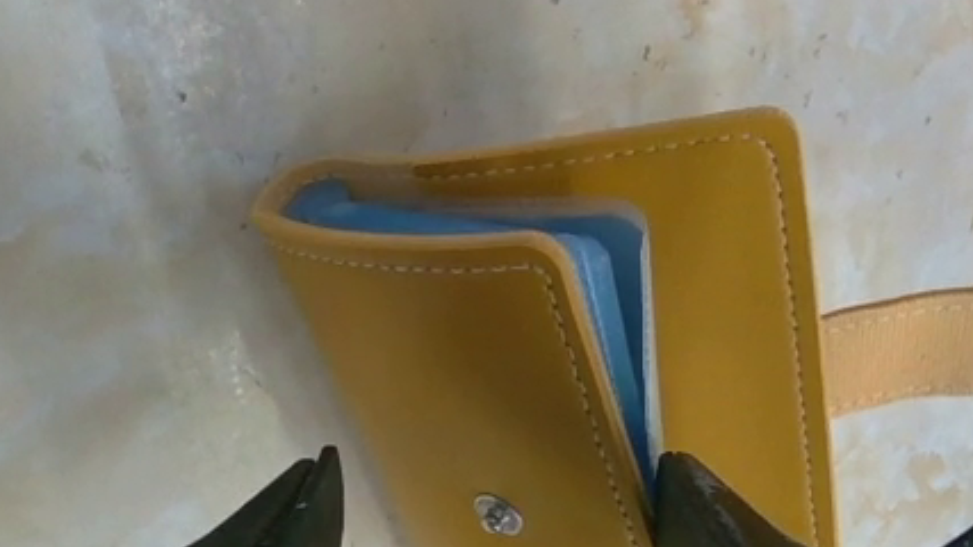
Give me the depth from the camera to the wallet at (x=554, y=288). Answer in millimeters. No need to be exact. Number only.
120
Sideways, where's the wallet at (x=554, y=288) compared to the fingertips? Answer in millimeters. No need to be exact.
right 7
